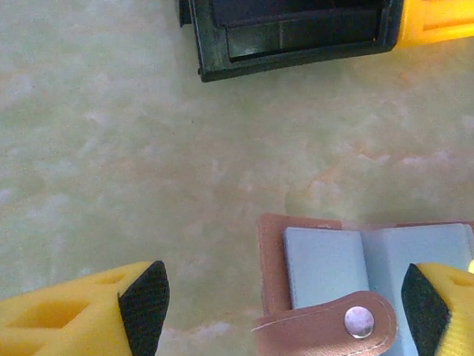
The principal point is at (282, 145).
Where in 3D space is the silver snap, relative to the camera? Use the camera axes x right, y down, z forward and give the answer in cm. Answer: 2.8, 6.3, 12.8
